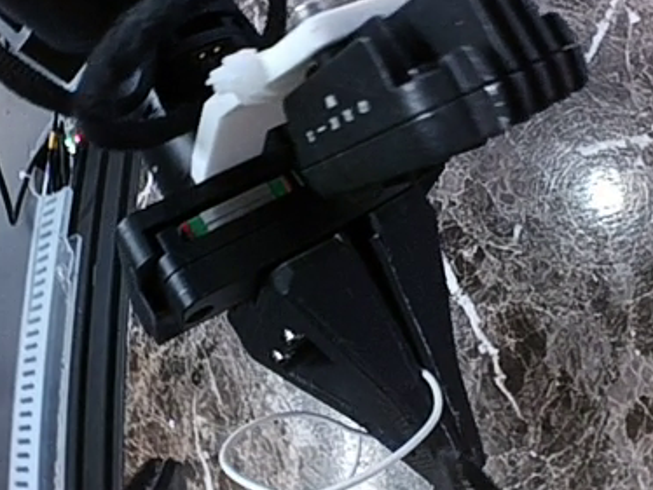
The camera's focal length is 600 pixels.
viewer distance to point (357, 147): 0.092 metres.
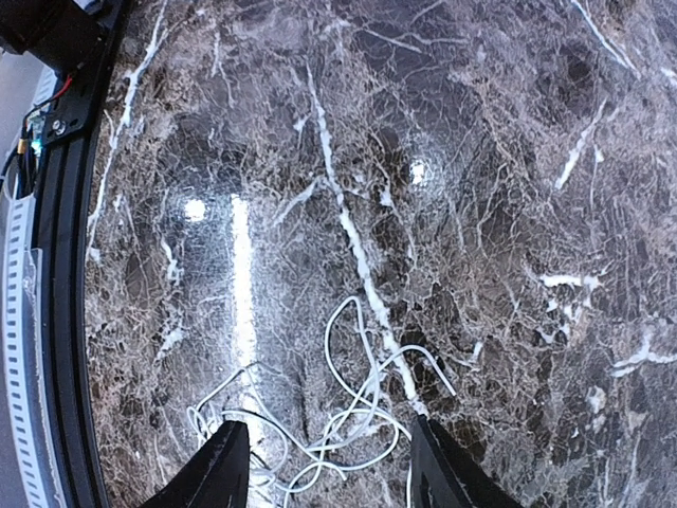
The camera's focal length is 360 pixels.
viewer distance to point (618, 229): 0.166 metres.
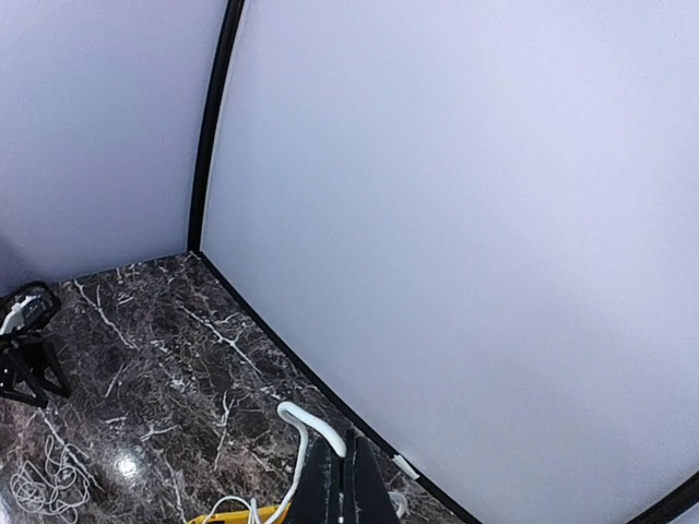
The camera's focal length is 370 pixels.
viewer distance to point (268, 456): 0.575 metres.
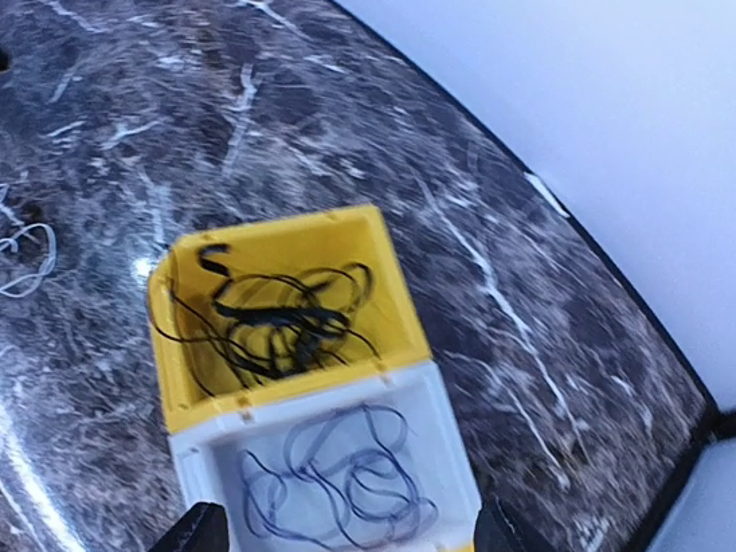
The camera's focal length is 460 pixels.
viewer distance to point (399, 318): 0.304 metres.
